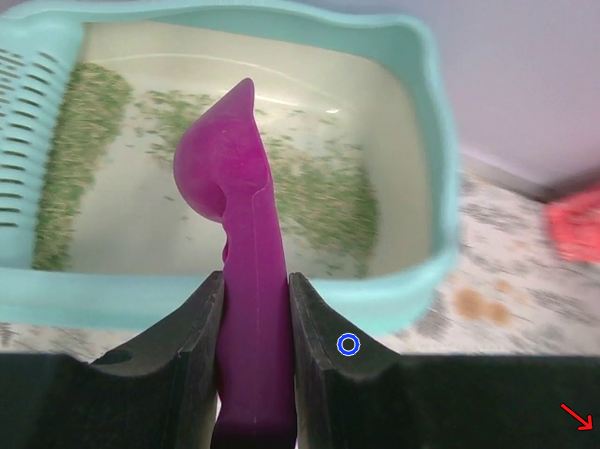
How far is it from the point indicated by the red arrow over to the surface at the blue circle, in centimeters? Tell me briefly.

Roughly 5.2 centimeters in a straight line.

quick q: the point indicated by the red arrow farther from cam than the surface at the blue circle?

no

